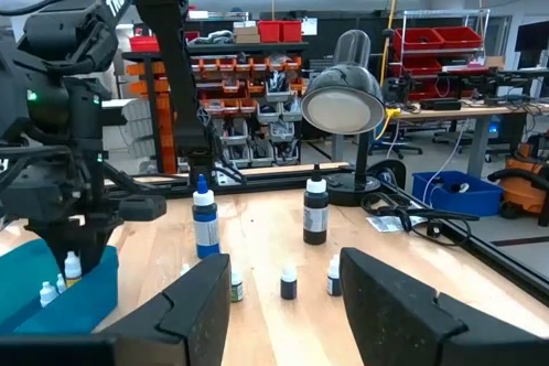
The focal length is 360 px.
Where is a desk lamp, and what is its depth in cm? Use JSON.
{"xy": [345, 99], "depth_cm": 52.9}
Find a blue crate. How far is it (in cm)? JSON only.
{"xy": [465, 190], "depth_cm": 239.4}
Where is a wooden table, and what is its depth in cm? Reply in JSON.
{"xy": [282, 320], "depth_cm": 38.2}
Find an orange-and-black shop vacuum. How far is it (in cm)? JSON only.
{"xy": [548, 165], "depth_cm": 221.6}
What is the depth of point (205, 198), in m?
0.481
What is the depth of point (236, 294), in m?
0.415
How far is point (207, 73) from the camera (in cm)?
231.2
